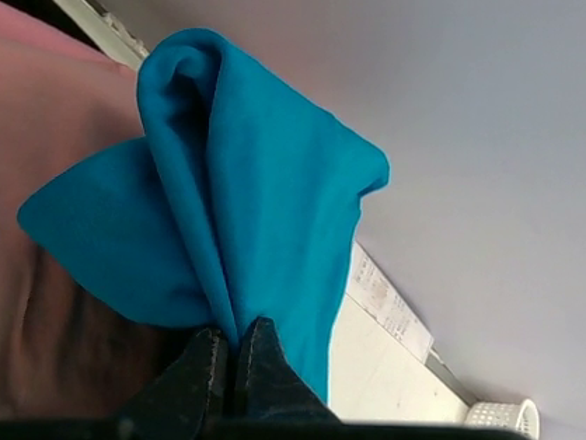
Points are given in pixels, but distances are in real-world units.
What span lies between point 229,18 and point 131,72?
0.11 metres

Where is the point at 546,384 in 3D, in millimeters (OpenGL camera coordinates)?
(377, -246, -818)

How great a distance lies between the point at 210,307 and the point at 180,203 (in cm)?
2.7

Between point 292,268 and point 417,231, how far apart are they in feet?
1.20

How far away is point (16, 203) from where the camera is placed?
172mm

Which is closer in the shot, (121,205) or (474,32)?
(121,205)

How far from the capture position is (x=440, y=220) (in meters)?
0.46

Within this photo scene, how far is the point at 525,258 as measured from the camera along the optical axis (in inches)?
18.62

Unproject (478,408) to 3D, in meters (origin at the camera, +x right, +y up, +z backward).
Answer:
(0.313, -0.318, -0.916)

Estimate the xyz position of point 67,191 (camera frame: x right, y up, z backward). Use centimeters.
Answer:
(-5.7, 0.7, -13.6)

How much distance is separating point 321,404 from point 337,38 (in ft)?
0.84

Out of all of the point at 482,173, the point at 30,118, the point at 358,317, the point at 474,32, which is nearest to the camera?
the point at 30,118

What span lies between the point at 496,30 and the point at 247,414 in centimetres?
24.4

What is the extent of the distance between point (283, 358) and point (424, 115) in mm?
264

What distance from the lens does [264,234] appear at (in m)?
0.14

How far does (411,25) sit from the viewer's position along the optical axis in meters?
0.28

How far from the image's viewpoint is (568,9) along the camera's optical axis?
0.25 meters

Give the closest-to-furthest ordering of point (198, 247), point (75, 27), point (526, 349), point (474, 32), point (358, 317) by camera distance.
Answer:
point (198, 247), point (474, 32), point (75, 27), point (358, 317), point (526, 349)

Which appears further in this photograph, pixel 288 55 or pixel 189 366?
pixel 288 55

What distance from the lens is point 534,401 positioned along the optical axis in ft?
3.07

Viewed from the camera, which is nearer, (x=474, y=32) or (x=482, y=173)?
(x=474, y=32)

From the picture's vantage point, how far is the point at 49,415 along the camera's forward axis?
0.620 feet

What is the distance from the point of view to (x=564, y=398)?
2.827ft
